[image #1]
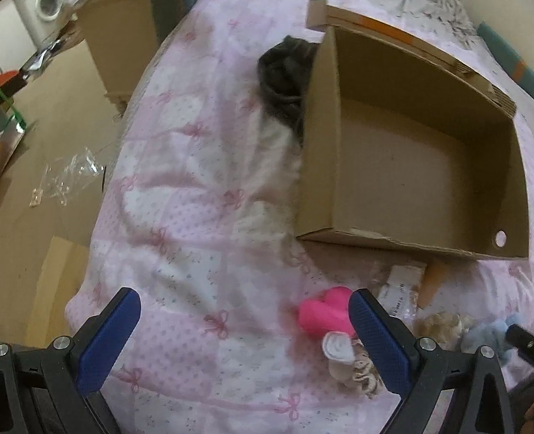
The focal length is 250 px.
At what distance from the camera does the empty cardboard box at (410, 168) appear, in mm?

269 mm

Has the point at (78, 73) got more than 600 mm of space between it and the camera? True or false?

true

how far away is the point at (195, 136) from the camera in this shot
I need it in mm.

255 mm

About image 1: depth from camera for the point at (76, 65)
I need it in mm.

1092 mm

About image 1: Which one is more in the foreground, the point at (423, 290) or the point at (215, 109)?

the point at (423, 290)

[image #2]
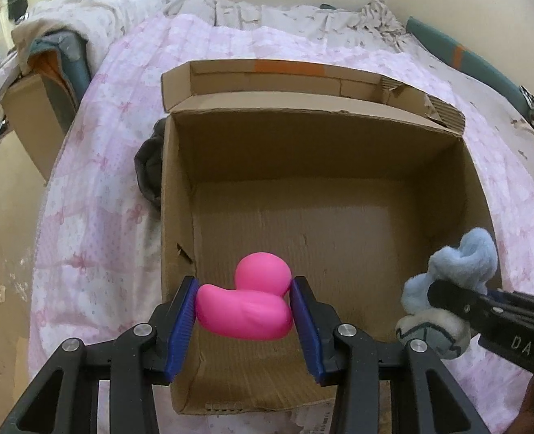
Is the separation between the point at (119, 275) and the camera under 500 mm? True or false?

true

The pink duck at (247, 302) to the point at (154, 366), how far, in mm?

50 mm

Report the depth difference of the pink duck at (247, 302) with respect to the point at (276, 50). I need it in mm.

-435 mm

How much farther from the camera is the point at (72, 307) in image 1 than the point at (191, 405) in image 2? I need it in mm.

87 mm

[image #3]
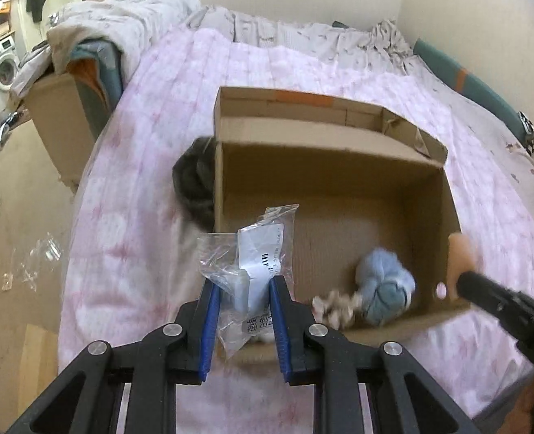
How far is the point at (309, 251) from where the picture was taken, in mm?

302 mm

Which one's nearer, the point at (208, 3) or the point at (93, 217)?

the point at (93, 217)

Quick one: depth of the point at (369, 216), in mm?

337 mm

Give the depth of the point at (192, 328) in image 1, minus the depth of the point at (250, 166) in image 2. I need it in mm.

-45 mm

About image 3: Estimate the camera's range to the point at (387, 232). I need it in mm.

333 mm

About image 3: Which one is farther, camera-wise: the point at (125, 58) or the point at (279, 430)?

the point at (125, 58)

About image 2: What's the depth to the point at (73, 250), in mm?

208 mm

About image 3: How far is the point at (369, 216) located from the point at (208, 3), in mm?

1553 mm

